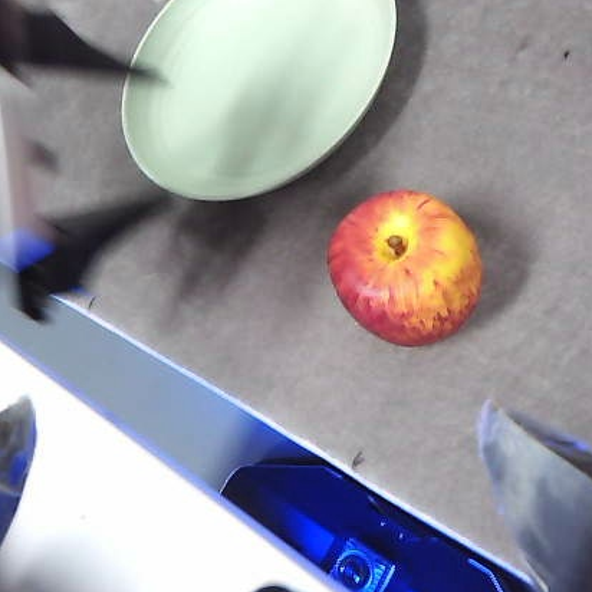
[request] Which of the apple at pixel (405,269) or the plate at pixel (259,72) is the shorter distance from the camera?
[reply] The apple.
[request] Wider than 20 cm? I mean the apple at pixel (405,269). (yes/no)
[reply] No.
